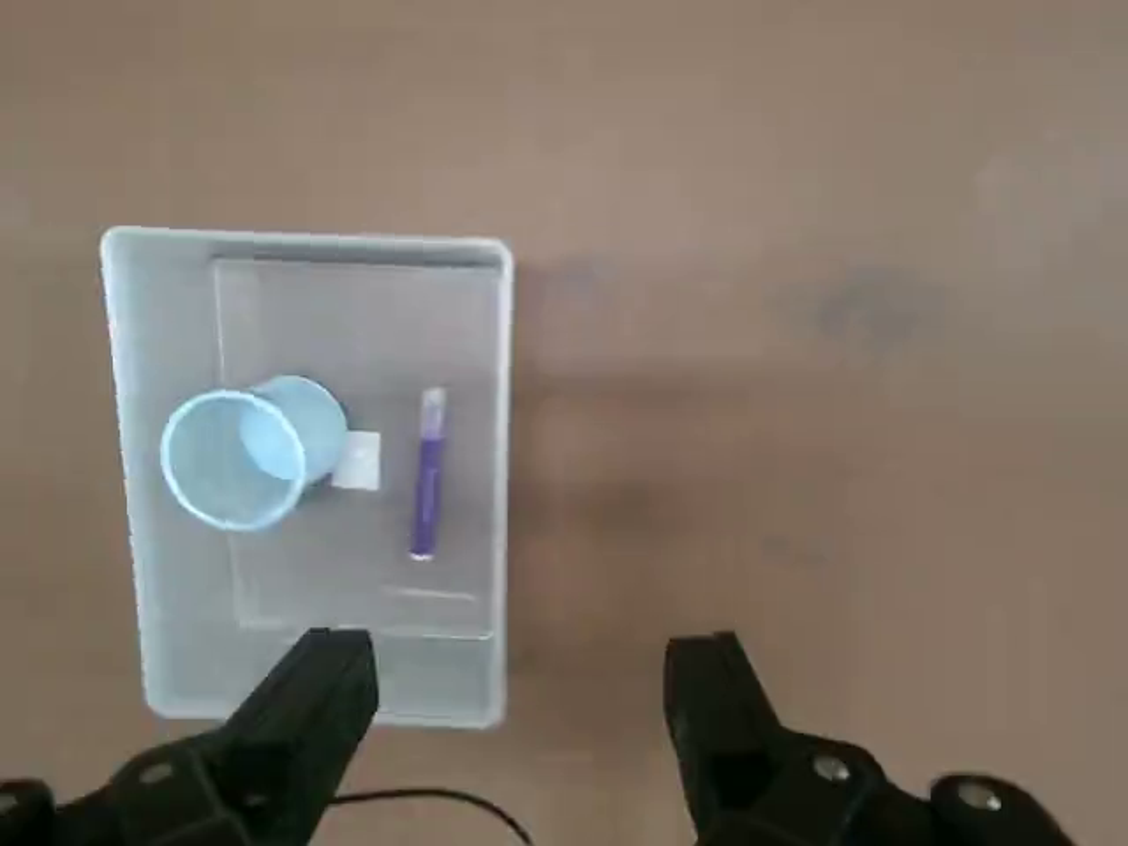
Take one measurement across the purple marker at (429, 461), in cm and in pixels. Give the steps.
Real size ≈ 13.7 cm
Edges: (422, 560), (436, 387)
Apparent size = √((436 - 422)² + (560 - 387)²) = 174 px
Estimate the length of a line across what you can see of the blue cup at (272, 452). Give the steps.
Real size ≈ 12.0 cm
Edges: (165, 476), (344, 437)
Apparent size = √((344 - 165)² + (476 - 437)²) = 183 px
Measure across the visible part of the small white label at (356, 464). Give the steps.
Real size ≈ 4.4 cm
Edges: (356, 432), (356, 489)
Apparent size = 489 - 432 = 57 px
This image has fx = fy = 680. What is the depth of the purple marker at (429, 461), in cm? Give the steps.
Distance from the camera = focal length × real size / apparent size = 680 × 13.7 / 174 = 53.5 cm
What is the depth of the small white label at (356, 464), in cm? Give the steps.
Distance from the camera = focal length × real size / apparent size = 680 × 4.4 / 57 = 52.5 cm
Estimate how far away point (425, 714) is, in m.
0.46
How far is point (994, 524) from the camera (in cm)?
53.7
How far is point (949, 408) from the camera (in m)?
0.52
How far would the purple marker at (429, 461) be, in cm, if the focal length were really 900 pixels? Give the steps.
Distance from the camera = focal length × real size / apparent size = 900 × 13.7 / 174 = 70.9 cm
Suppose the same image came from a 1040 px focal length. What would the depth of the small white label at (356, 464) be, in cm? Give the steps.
Distance from the camera = focal length × real size / apparent size = 1040 × 4.4 / 57 = 80.3 cm
